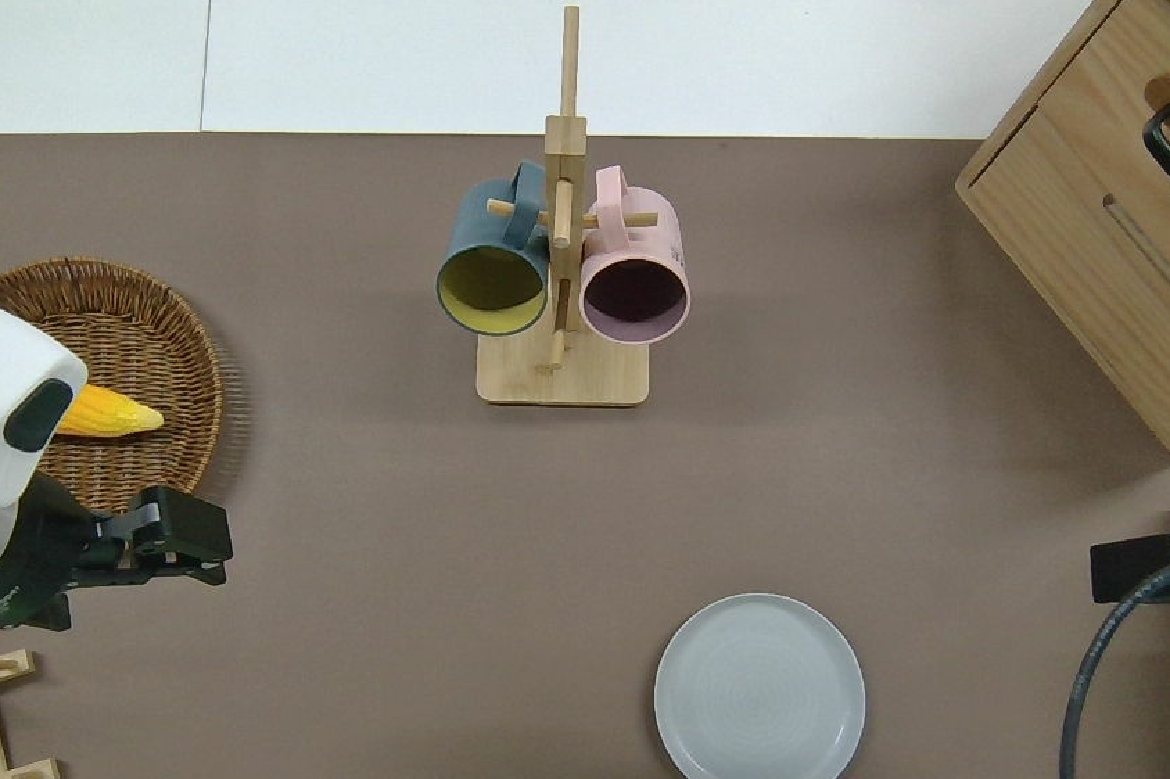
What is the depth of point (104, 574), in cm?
46.5
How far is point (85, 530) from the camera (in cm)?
43.6
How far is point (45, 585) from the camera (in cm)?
41.6
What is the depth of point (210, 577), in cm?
52.5
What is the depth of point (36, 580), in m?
0.410
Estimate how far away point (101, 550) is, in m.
0.449
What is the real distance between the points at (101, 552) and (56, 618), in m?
0.119
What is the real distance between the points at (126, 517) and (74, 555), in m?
0.032
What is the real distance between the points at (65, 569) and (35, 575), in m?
0.015
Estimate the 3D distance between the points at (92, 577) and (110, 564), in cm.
1.0
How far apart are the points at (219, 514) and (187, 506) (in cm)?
2.8
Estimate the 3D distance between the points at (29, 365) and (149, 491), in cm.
9.5
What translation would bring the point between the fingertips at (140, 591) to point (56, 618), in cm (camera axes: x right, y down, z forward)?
-4.1, 1.4, -1.2
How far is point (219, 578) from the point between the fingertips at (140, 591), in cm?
5.0
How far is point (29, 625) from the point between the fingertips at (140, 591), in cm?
5.7
